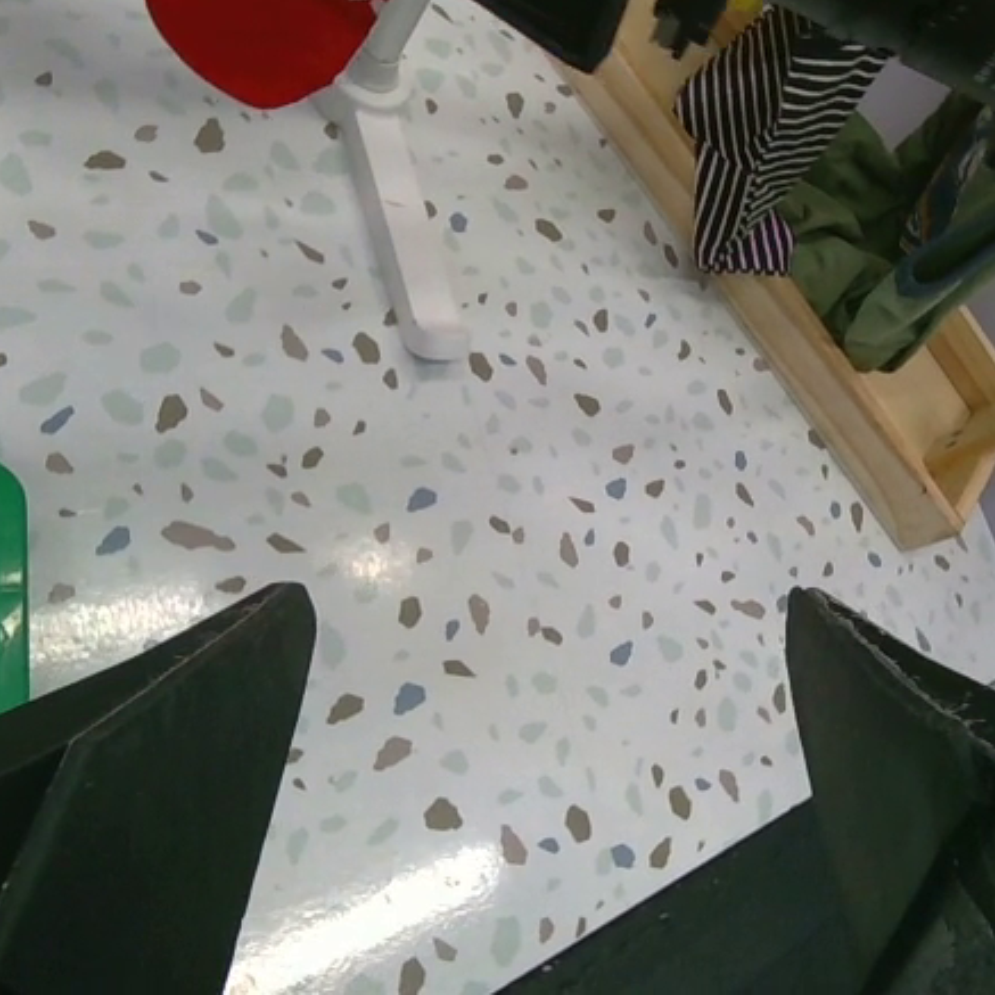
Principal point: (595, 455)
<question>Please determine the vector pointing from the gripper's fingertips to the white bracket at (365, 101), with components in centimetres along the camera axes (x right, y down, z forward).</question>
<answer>(-12.5, -22.9, 36.2)</answer>
